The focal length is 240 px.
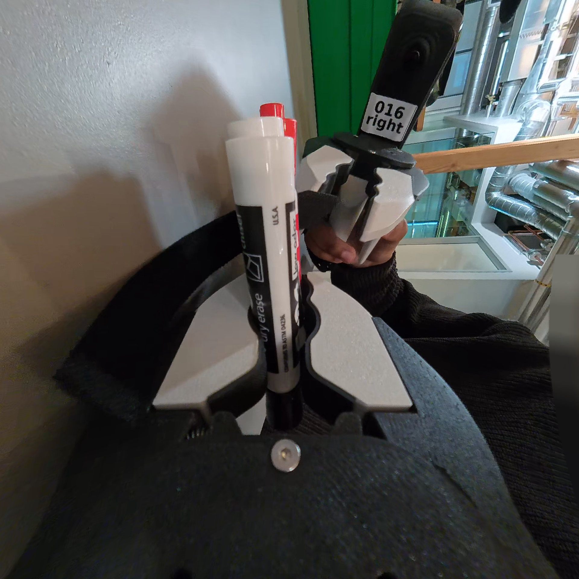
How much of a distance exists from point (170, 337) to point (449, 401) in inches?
3.40

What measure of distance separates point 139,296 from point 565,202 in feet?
10.779

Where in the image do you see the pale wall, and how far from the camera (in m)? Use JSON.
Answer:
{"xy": [109, 94], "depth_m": 0.073}

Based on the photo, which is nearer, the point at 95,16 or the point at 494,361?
the point at 95,16

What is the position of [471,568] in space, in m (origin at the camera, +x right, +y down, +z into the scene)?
(0.028, 0.043, 0.037)

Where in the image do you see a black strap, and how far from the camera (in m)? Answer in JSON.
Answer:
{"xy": [150, 307], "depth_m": 0.079}

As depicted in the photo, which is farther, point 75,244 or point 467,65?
point 467,65

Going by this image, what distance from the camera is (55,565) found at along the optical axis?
0.122ft

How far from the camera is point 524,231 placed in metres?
3.306

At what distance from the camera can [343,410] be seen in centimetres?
6.7

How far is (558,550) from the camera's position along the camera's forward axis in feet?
0.629

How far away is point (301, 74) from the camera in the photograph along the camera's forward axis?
0.932ft

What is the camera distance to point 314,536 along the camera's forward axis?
0.132ft

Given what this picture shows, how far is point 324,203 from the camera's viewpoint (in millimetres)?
122

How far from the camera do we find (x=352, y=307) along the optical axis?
9.8 cm

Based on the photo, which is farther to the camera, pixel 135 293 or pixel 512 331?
pixel 512 331

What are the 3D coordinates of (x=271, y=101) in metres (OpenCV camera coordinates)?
(-0.014, -0.153, 0.197)

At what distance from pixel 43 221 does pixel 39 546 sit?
0.065 meters

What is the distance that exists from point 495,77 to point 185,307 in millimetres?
5799
